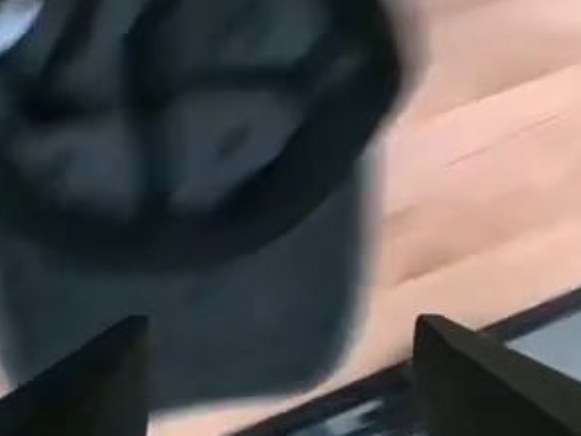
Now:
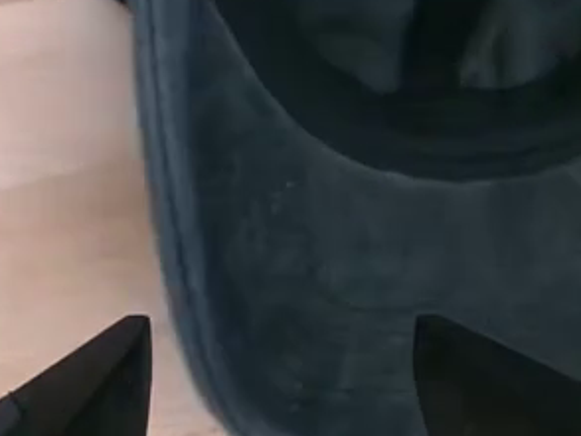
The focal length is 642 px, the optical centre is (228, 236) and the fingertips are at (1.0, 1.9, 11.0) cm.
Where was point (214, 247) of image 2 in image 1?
[20, 319]
